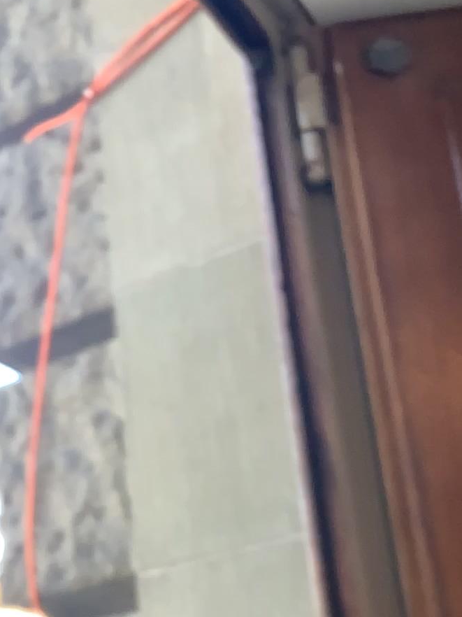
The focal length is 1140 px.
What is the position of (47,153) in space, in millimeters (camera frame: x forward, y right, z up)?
(2278, -364, 306)

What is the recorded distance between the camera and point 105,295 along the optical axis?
6.83 ft

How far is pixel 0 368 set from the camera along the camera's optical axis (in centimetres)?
219

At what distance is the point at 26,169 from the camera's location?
7.56 feet

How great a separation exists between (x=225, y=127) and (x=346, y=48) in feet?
1.07

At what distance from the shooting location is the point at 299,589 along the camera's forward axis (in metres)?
1.62

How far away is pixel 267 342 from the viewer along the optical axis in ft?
5.74

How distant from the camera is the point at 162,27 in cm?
215

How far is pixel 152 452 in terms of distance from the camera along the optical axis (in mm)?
1829

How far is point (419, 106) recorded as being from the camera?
1631mm

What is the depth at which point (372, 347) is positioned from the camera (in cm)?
149

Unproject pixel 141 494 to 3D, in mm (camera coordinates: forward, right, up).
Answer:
(1815, -144, -299)

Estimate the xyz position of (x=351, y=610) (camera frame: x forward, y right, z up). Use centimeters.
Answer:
(141, 15, -38)
